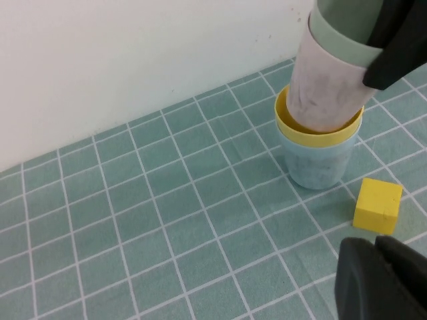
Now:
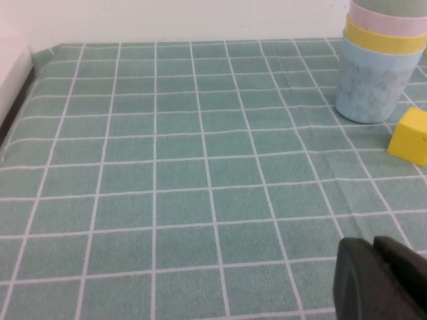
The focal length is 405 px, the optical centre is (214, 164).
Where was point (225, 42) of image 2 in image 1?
[162, 112]
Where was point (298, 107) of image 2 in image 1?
[256, 188]
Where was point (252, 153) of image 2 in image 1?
[227, 270]
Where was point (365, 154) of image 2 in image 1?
[333, 235]
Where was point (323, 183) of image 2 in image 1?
[303, 292]
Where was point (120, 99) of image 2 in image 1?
[80, 236]
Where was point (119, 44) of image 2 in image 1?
[56, 152]
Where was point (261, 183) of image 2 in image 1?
[245, 311]
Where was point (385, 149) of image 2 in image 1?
[350, 222]
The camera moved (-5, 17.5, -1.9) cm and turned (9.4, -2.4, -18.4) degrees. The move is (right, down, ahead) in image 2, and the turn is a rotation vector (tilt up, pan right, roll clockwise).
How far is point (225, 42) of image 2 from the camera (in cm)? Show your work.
Same point in image 1: (162, 112)
Lens distortion: small
Corrected for the turn = (162, 112) rotated by (-9.4, 2.4, 18.4) degrees = (188, 167)
Shift in y = 167 − 42 = 125 px
Pixels from centre = 167 − 164 = 3 px
Depth = (focal length × move down − pixels from centre × move ahead) ÷ shift = (405 × 17.5 − 3 × (-1.9)) ÷ 125 = (7087.5 − (-5.7)) ÷ 125 = 7093.2 ÷ 125 = 56.7 cm
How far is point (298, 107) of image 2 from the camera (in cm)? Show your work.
Same point in image 1: (256, 188)
Lens distortion: small
Corrected for the turn = (256, 188) rotated by (-9.4, 2.4, 18.4) degrees = (253, 270)
Shift in y = 270 − 107 = 163 px
Pixels from centre = 270 − 164 = 106 px
Depth = (focal length × move down − pixels from centre × move ahead) ÷ shift = (405 × 17.5 − 106 × (-1.9)) ÷ 163 = (7087.5 − (-201.4)) ÷ 163 = 7288.9 ÷ 163 = 44.7 cm
